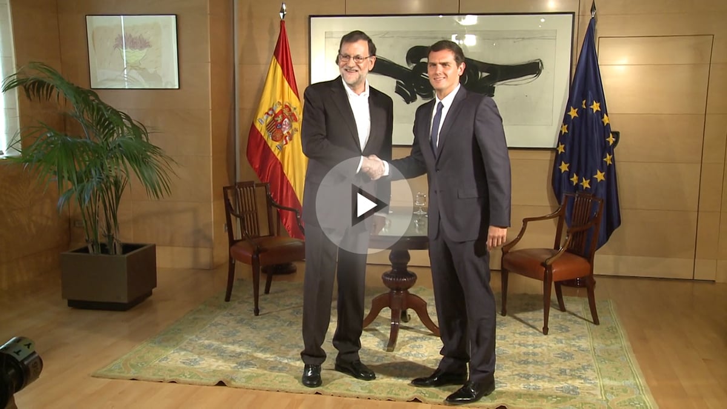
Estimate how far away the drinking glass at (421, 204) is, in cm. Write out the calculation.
Opposite edges: (421, 192), (420, 215)
Actual size ~ 15.9 cm
Apparent size = sqrt((421 - 420)**2 + (215 - 192)**2) = 23 px
Focal length ~ 610 px
Depth = focal length * actual size / apparent size = 610 * 15.9 / 23 = 421.7 cm
